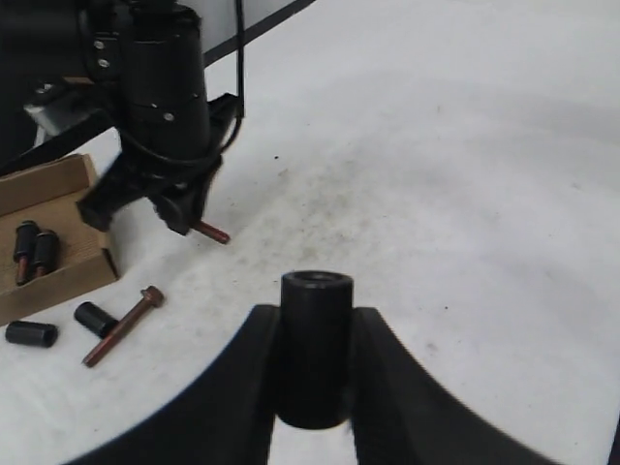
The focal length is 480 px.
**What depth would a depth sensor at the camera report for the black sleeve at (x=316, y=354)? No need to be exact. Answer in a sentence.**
The camera sees the black sleeve at (x=316, y=354) at a depth of 108 millimetres.

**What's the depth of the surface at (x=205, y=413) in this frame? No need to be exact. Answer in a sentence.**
The photo places the surface at (x=205, y=413) at a depth of 71 millimetres.

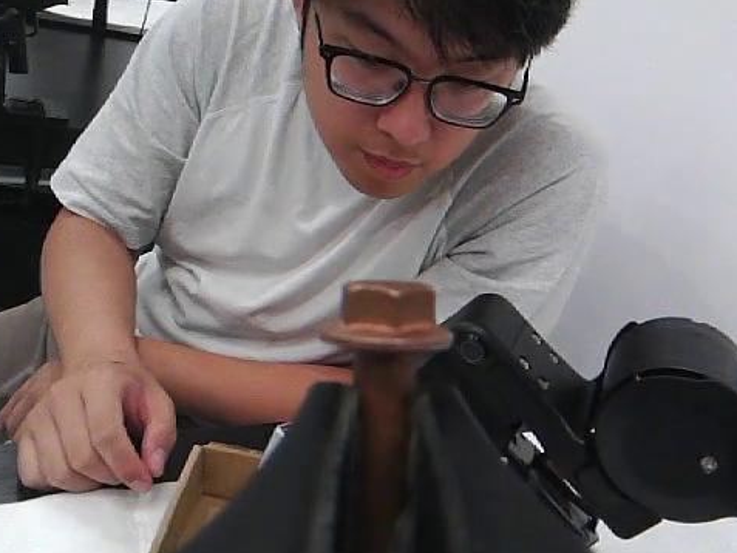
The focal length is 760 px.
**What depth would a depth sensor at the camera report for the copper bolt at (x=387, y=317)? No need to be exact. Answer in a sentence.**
The camera sees the copper bolt at (x=387, y=317) at a depth of 112 millimetres.

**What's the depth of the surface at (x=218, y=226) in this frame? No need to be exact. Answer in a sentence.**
The photo places the surface at (x=218, y=226) at a depth of 686 millimetres.

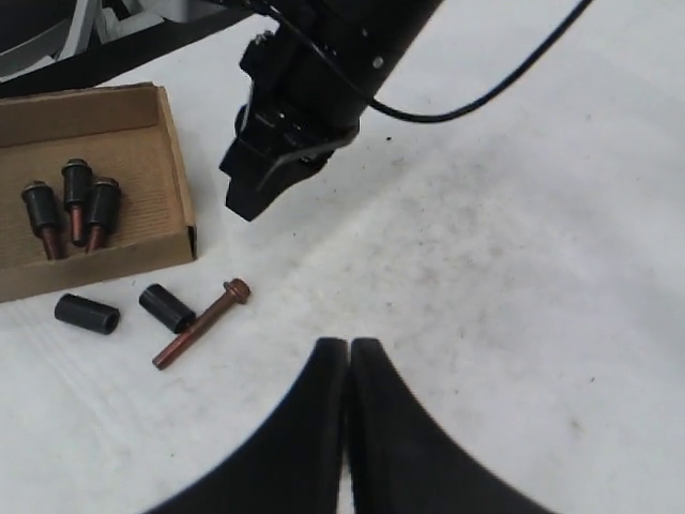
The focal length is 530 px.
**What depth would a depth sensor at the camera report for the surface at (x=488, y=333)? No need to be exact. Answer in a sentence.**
The camera sees the surface at (x=488, y=333) at a depth of 358 millimetres.

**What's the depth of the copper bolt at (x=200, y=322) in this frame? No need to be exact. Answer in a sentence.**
The photo places the copper bolt at (x=200, y=322) at a depth of 335 millimetres.

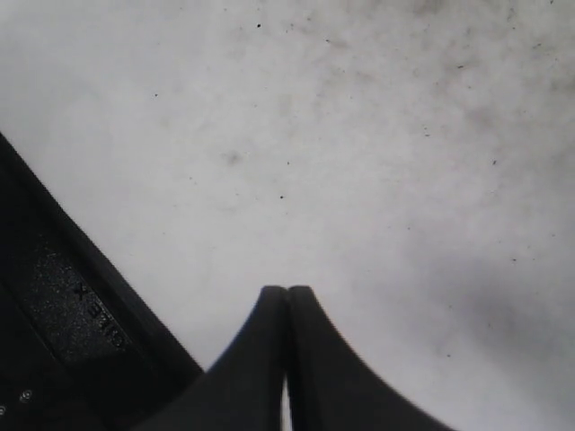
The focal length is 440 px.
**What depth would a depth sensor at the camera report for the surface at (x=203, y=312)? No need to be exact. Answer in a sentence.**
The camera sees the surface at (x=203, y=312) at a depth of 284 millimetres.

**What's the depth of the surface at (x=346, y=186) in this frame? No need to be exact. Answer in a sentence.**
The photo places the surface at (x=346, y=186) at a depth of 238 millimetres.

